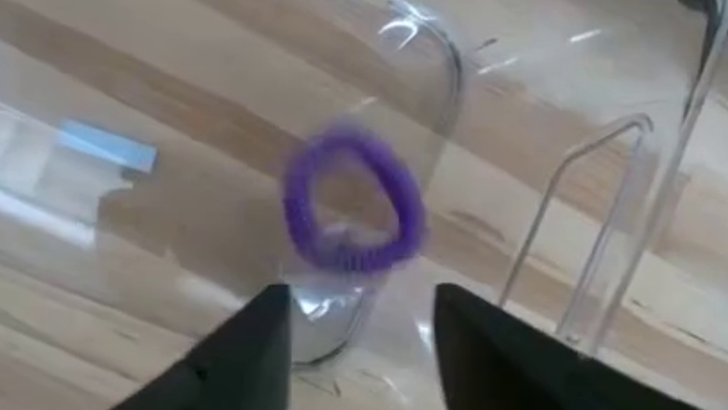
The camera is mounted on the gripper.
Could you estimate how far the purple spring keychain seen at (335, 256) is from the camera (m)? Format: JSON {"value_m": 0.226}
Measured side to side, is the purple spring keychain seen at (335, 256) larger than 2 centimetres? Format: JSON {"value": true}
